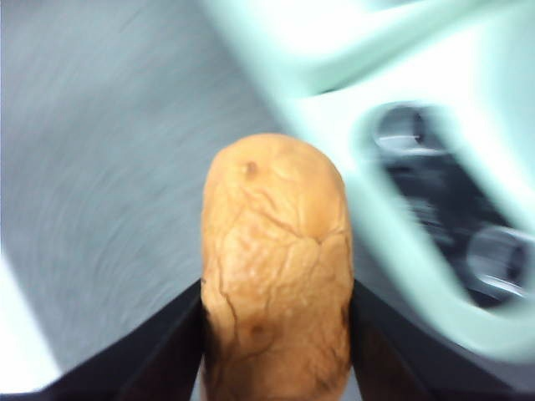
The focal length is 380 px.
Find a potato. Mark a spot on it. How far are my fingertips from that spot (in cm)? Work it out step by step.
Where the fingertips would meet: pixel (277, 289), depth ≈ 12.3 cm
Potato: pixel (276, 267), depth ≈ 9.6 cm
Ahead = object depth - fingertip depth = 9.6 - 12.3 = -2.7 cm
Right of the fingertips ≈ 0.0 cm
Down from the fingertips ≈ -1.2 cm
Straight-line distance = √(ahead² + right² + down²) = √((-2.7)² + 0.0² + (-1.2)²) = 3.0 cm
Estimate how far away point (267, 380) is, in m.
0.094
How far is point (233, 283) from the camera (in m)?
0.096
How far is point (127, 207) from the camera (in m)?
0.264
